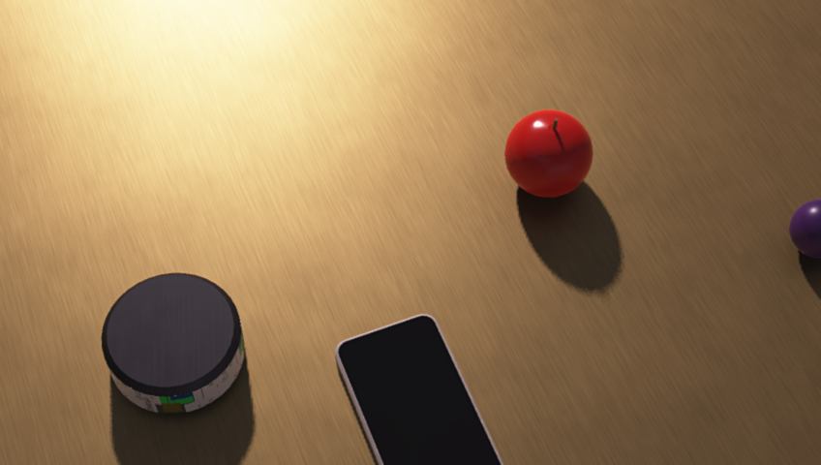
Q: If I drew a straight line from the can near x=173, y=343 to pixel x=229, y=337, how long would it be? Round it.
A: 3 centimetres
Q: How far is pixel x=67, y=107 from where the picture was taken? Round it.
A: 85 centimetres
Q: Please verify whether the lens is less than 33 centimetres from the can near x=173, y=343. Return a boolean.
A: false
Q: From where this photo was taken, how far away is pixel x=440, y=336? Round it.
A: 76 centimetres
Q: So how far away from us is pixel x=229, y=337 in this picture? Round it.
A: 72 centimetres
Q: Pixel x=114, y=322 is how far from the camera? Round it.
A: 72 centimetres
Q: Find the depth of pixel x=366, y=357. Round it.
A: 75 centimetres
